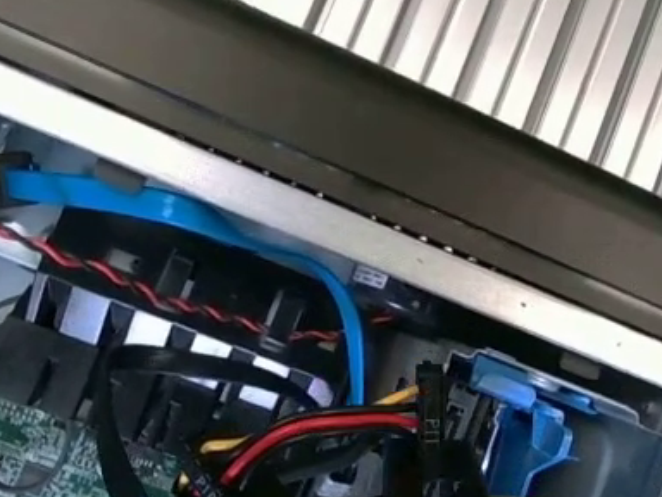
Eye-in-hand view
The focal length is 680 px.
### Figure out whether the spot at pixel (49, 295) or the spot at pixel (211, 133) is nearer the camera.
The spot at pixel (211, 133) is nearer.

### Figure out whether the spot at pixel (302, 406) or the spot at pixel (645, 299) is nearer the camera.
The spot at pixel (645, 299) is nearer.

### Figure out whether the spot at pixel (7, 494) or the spot at pixel (235, 128) is nearer the camera.
The spot at pixel (235, 128) is nearer.

### Report the depth value at the spot at pixel (580, 304). (Unit: centimeters)
16.6cm.

### The spot at pixel (49, 295) is how far from the spot at pixel (211, 133), in centimeters?
Just about 9.7cm.

### distance from the spot at pixel (645, 299) to the spot at pixel (7, 494), in centimeters?
I get 26.5cm.

